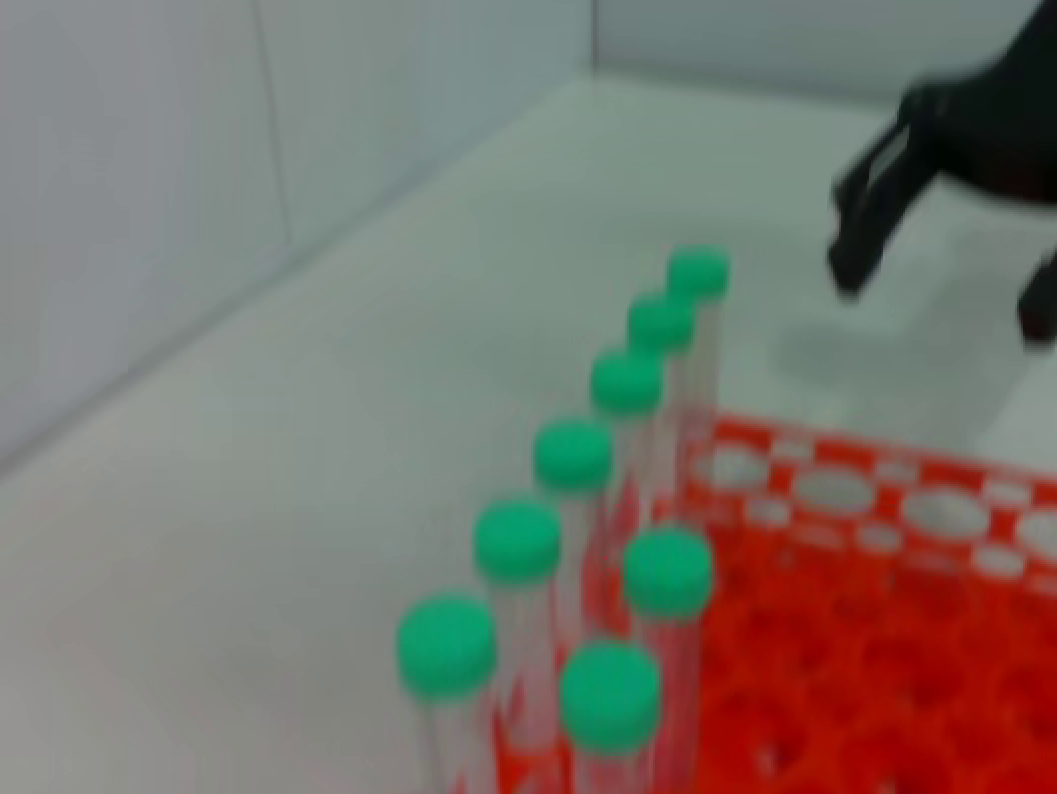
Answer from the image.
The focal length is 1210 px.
[request] In the real world, how wide is the green cap at (610, 685), in centimeters?
[reply] 1.9 cm
[request] Find the depth of the green cap at (610, 685). Answer in centimeters.
[reply] 24.2 cm
